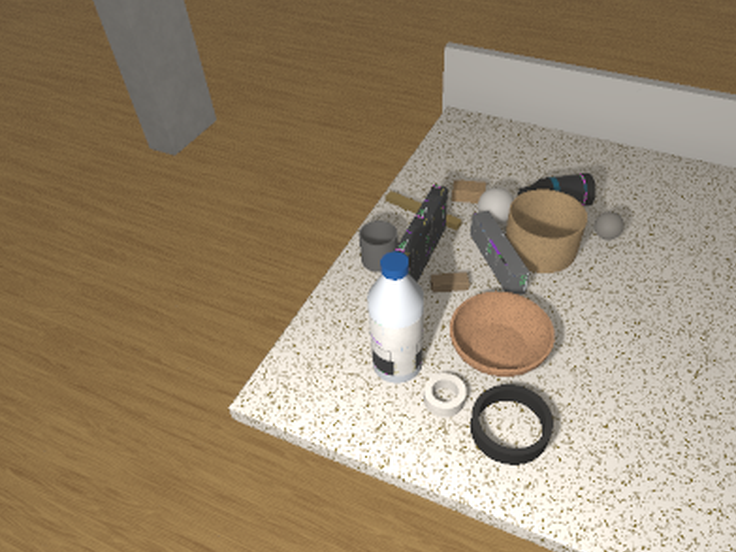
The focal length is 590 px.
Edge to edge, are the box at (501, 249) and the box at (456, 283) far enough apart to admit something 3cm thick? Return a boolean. true
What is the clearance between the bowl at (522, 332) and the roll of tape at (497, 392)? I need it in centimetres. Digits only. 1
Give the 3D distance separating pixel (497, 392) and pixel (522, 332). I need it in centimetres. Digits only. 12
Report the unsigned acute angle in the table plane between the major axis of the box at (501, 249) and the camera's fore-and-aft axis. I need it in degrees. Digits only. 13
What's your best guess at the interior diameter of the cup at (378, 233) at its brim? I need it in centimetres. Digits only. 5
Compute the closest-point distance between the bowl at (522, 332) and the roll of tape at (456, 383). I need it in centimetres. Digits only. 2
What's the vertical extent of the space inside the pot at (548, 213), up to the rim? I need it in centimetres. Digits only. 6
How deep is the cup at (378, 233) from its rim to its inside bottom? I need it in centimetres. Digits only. 5
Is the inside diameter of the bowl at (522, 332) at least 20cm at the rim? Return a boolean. false
